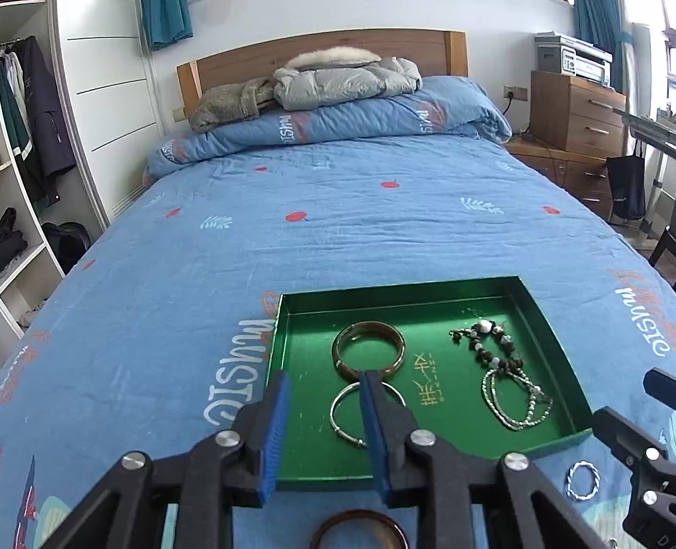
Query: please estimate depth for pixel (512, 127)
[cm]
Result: 156.5 cm.
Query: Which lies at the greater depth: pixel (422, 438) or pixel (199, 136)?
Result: Pixel (199, 136).
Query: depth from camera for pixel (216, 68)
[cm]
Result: 136.9 cm.
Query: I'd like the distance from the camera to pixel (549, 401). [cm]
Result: 24.4 cm.
